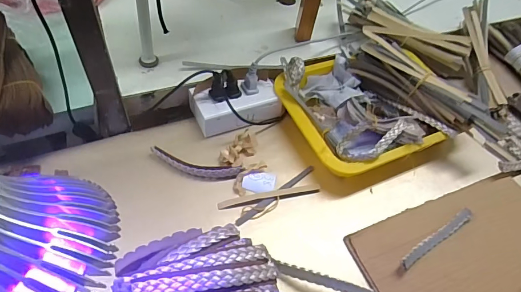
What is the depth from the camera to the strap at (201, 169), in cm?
48.2
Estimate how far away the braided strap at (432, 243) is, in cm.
44.3
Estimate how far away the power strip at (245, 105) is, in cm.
53.9
